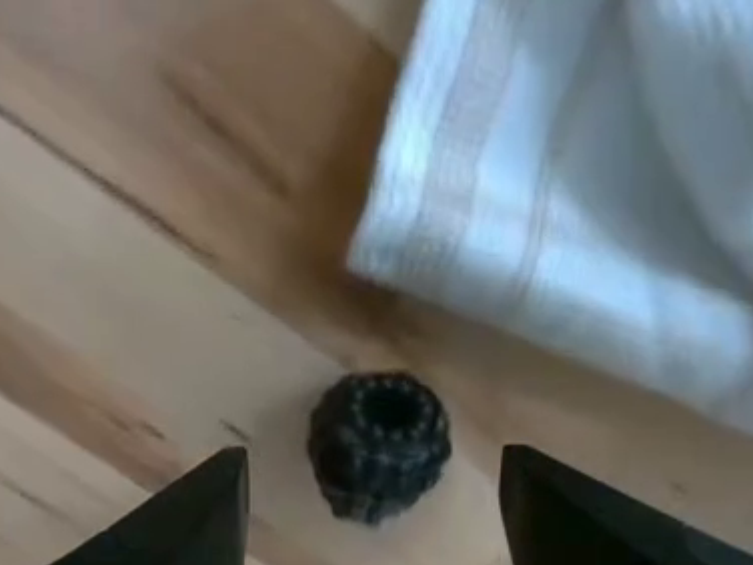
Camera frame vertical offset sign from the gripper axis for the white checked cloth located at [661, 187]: Up.
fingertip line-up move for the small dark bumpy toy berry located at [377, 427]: Left: 0.2 centimeters, up: 1.1 centimeters.
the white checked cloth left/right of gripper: Right.
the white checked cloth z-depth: 9.1 centimeters.
